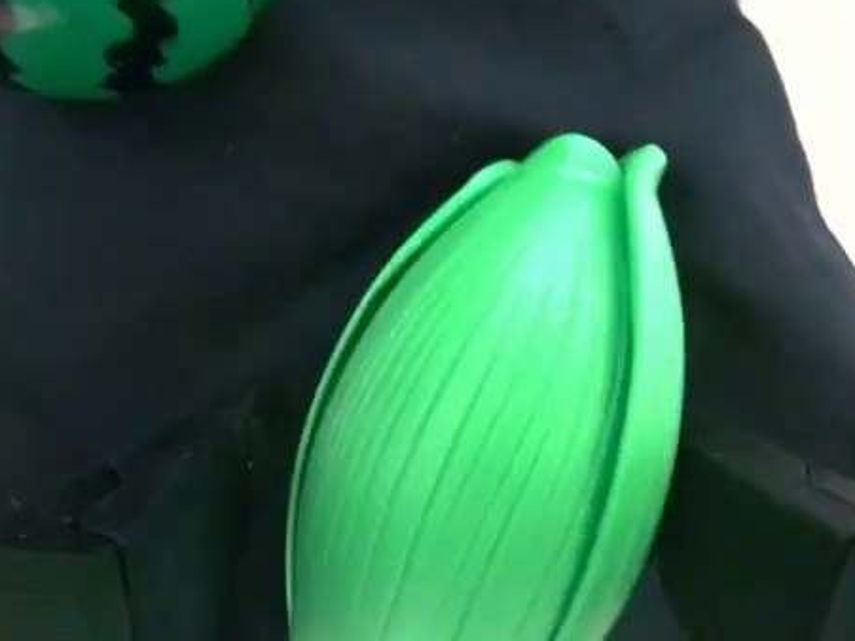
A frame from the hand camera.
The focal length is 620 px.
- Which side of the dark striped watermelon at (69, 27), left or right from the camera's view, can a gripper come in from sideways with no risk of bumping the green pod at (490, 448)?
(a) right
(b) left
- (b)
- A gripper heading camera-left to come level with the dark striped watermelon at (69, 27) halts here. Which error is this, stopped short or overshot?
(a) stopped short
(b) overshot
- (a)
